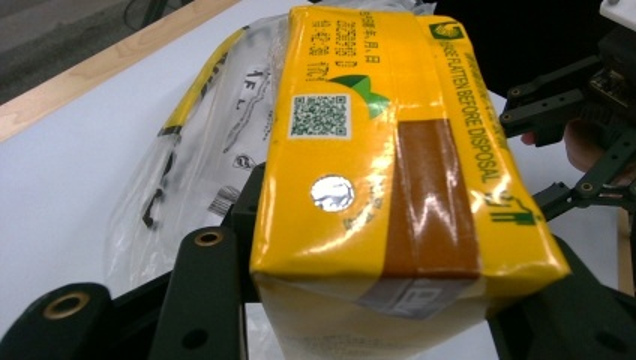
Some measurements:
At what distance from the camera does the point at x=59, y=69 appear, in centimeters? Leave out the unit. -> 114.1
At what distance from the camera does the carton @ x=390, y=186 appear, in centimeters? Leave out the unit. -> 6.5
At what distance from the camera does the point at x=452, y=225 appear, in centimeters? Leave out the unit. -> 6.1
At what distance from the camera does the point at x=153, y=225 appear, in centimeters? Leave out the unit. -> 18.2
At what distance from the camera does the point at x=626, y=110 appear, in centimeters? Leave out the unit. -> 19.2
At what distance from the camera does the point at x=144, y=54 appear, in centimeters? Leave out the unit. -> 36.0
